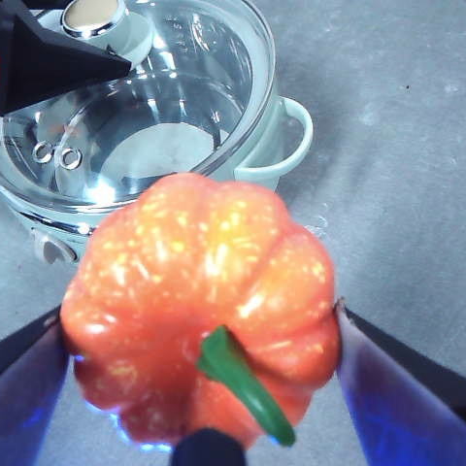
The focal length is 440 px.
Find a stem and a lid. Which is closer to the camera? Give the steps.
Stem: at (223, 363), depth ~ 9.2 cm
Lid: at (84, 143), depth ~ 44.5 cm
Comparison: 9.2 < 44.5
Closer: stem
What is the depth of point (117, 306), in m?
0.10
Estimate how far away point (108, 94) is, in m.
0.44
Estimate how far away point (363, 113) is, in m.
0.46
